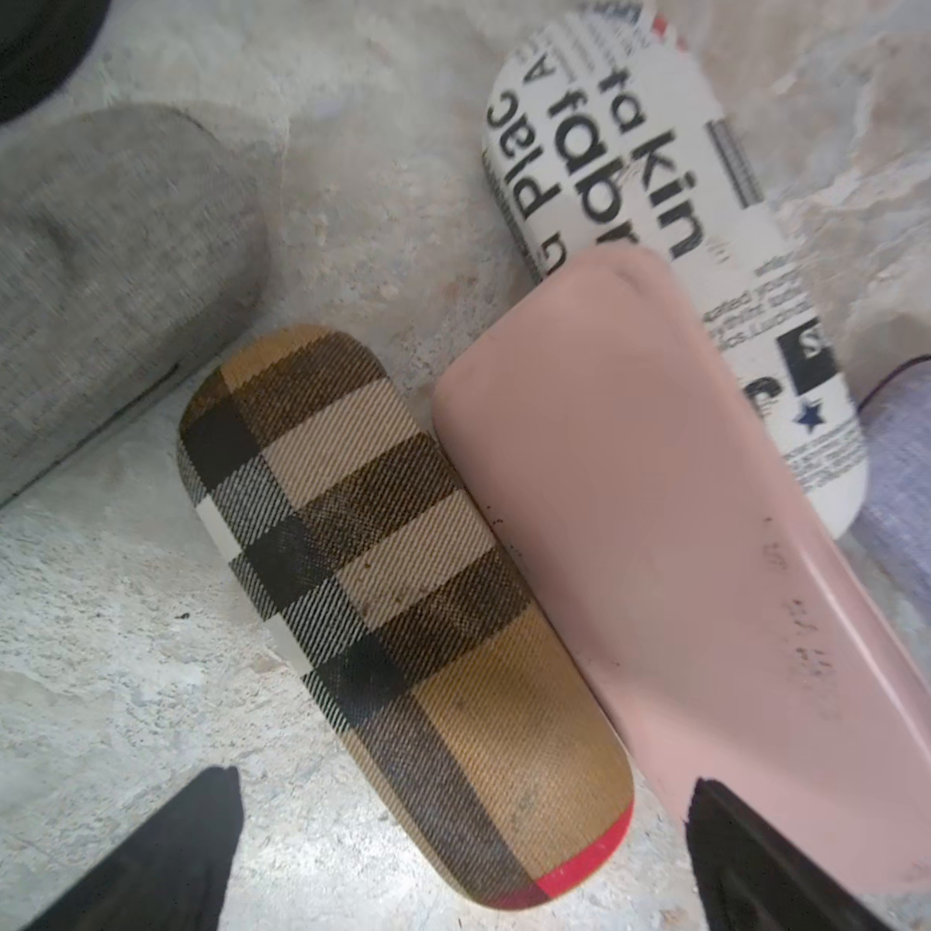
What is the longest dimension of the beige plaid case at (406, 611) in cm? A rough figure will do. Spell it out.
Answer:
Fifteen centimetres
From this photo, how wide is the beige plaid case at (406, 611) in cm? A rough figure will do. Spell it out.
Answer:
Six centimetres
I'd like the distance from the camera to the pink case at (696, 580). Answer in cm. A rough figure will do. Spell it out.
Answer:
Twelve centimetres
